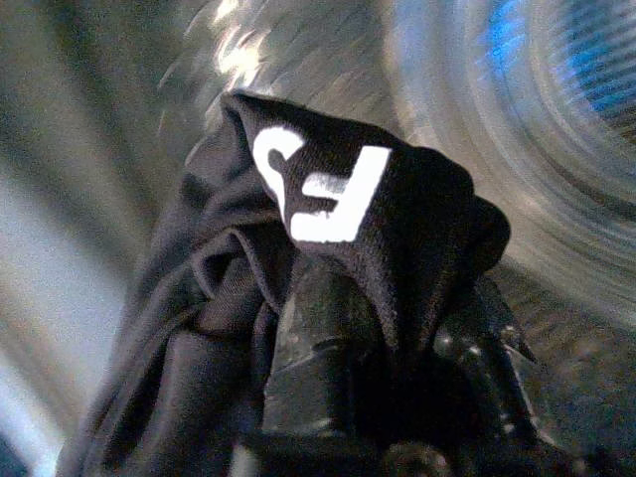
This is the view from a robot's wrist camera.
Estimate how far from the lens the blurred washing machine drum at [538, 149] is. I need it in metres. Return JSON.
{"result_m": 0.48}

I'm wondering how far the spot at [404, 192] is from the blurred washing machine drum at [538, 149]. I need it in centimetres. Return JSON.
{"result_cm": 50}

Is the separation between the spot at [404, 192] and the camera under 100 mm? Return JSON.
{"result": true}

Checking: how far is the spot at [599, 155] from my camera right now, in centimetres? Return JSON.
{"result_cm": 45}

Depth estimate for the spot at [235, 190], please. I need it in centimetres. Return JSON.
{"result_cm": 10}

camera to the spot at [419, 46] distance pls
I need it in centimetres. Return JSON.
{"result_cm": 46}

